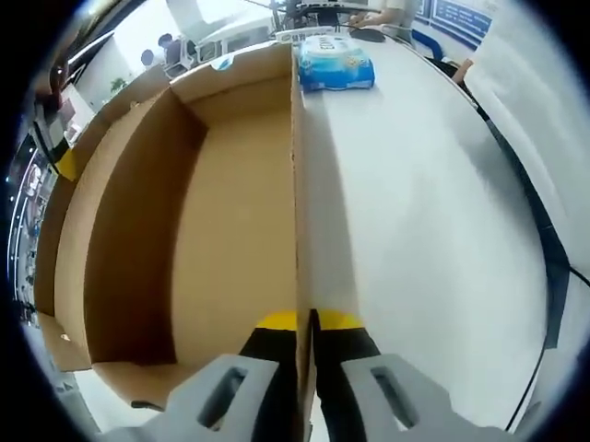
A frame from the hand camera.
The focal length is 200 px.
The camera is separated from the spot at (446, 302) by 11.3 cm.
The camera is separated from the spot at (333, 213) by 15.4 cm.
The camera is separated from the spot at (244, 115) by 20.9 cm.
The camera is separated from the spot at (371, 215) by 14.9 cm.
The camera is separated from the spot at (312, 195) by 16.2 cm.
The camera is separated from the spot at (311, 167) by 17.3 cm.
The distance from the camera to the spot at (344, 203) is 15.5 cm.
The real-world distance between the spot at (312, 195) and the spot at (446, 302) is approximately 14.2 cm.
